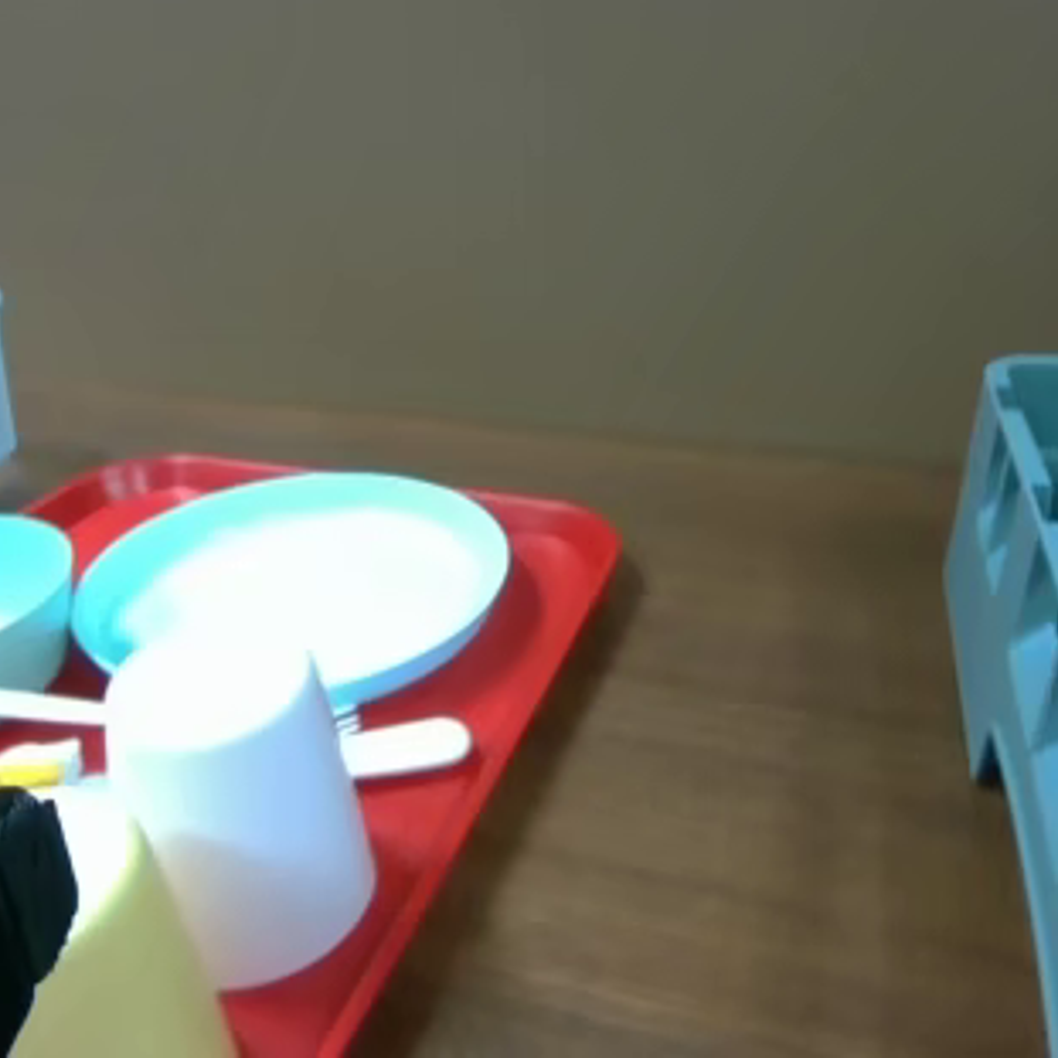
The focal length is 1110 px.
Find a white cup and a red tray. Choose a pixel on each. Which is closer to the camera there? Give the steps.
White cup: pixel (222, 736), depth ≈ 28.5 cm
Red tray: pixel (556, 600), depth ≈ 49.2 cm
Compare the depths: 28.5 < 49.2
Closer: white cup
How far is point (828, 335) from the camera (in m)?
0.608
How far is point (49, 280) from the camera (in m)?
0.742
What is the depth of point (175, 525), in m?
0.528
